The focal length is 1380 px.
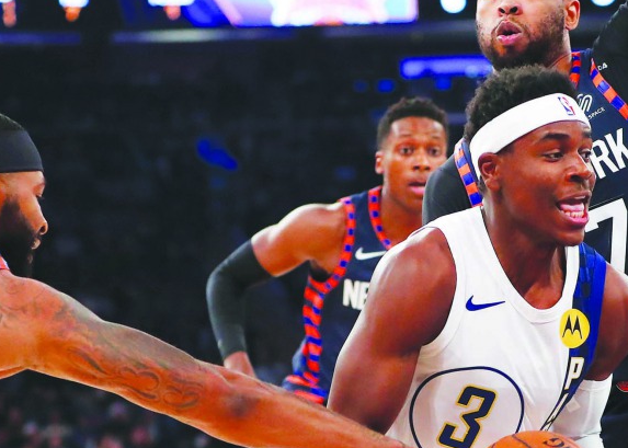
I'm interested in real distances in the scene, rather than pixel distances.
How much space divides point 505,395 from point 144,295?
16607 mm

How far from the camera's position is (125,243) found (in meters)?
20.5

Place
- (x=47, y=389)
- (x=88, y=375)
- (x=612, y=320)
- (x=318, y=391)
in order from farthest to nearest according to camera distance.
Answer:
(x=47, y=389) → (x=318, y=391) → (x=612, y=320) → (x=88, y=375)

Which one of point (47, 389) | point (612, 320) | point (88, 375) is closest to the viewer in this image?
point (88, 375)

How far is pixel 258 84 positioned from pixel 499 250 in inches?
680

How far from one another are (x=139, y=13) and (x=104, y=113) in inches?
98.8

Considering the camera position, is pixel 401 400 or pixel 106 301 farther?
pixel 106 301

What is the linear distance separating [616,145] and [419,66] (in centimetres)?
1651

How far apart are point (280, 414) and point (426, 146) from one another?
3403 millimetres

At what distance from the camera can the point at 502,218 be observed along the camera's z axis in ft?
11.8

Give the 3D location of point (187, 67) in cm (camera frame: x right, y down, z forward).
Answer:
(-186, -231, 2047)

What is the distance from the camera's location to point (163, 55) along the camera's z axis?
67.0ft

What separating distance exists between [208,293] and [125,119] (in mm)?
13567

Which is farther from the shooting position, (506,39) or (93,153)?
(93,153)

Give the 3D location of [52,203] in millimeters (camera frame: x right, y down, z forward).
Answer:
(-3949, -315, 20740)

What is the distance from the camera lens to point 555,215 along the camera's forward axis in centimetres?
351

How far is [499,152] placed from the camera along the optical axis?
3.64 meters

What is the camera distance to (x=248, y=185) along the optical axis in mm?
20628

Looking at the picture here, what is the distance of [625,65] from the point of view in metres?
4.28

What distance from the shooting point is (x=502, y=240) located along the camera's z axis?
11.8 ft

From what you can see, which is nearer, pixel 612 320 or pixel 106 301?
pixel 612 320

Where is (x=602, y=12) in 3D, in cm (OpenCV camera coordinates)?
(375, -274, 1831)

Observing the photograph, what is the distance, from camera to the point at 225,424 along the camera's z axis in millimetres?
3203
